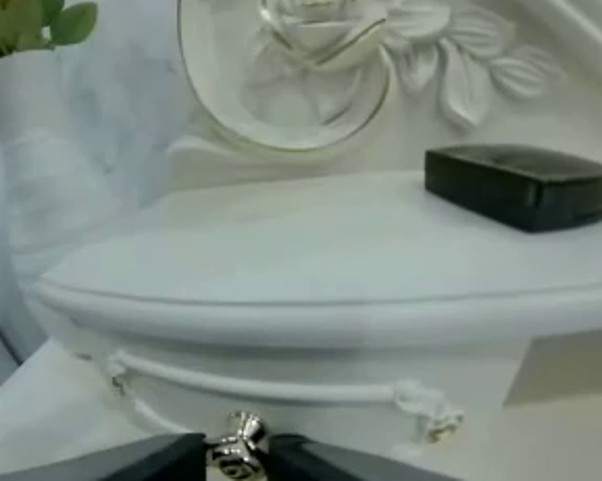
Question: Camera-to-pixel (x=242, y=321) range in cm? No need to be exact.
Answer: 7

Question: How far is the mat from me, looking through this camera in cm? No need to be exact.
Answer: Not in this picture.

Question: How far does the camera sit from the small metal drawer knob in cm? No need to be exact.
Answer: 9

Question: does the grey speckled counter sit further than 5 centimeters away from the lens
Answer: Grey speckled counter not found.

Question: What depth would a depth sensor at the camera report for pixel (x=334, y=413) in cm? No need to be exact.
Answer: 9

